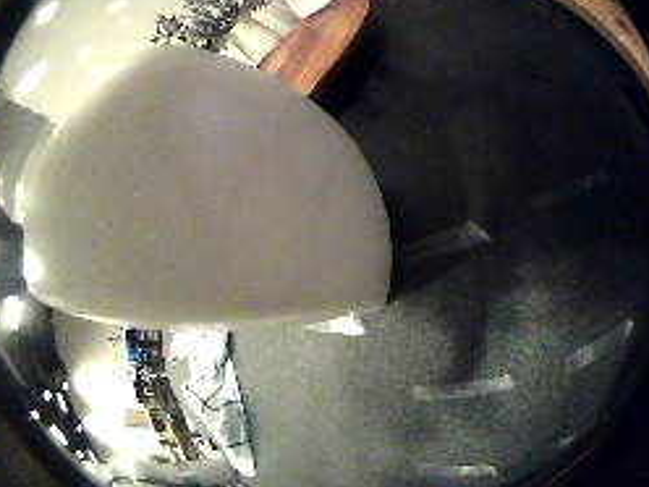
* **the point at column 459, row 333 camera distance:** 7.8 cm.
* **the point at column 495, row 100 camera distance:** 6.9 cm.
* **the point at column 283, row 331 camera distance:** 15.3 cm.
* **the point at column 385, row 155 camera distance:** 11.6 cm.
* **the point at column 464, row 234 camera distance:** 8.1 cm.
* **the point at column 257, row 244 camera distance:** 2.7 cm.
